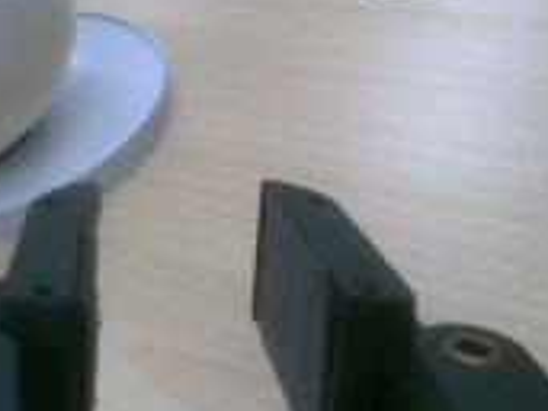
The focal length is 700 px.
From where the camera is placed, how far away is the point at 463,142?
275 millimetres

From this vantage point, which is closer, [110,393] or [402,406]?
[402,406]

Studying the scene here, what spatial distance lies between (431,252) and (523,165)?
53 millimetres

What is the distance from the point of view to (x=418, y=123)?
0.287 meters

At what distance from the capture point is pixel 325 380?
0.079m

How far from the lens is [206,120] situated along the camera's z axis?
0.301m

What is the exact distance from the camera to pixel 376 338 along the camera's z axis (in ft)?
0.256

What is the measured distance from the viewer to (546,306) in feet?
0.716

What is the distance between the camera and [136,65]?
1.030 ft

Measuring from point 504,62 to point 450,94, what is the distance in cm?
3.1

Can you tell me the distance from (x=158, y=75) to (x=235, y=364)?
148 millimetres

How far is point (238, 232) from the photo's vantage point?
9.83 inches

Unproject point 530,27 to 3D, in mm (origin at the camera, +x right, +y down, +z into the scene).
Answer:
(107, -77, 331)

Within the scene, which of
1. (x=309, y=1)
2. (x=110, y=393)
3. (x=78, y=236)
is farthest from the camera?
(x=309, y=1)

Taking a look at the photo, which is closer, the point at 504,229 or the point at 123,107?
the point at 504,229

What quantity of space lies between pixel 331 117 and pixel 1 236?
0.141 metres

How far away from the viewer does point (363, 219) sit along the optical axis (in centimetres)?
24.7

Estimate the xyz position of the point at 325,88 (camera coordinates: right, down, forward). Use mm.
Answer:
(20, -50, 311)

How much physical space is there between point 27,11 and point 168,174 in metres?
0.084

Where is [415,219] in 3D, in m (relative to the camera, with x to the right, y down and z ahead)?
(0.045, 0.005, 0.246)

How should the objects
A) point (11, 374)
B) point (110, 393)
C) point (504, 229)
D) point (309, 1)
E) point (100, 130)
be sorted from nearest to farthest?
1. point (11, 374)
2. point (110, 393)
3. point (504, 229)
4. point (100, 130)
5. point (309, 1)

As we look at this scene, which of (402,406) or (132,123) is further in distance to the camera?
(132,123)

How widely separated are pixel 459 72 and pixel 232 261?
13.5 centimetres
